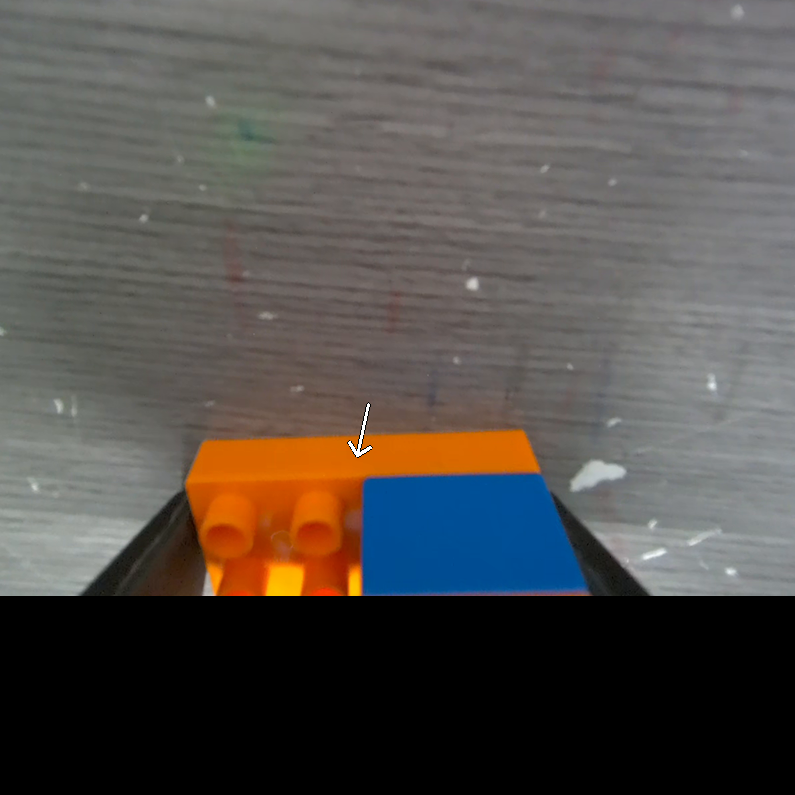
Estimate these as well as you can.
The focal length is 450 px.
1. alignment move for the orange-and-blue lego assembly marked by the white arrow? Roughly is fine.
0.00 m left; 0.02 m up
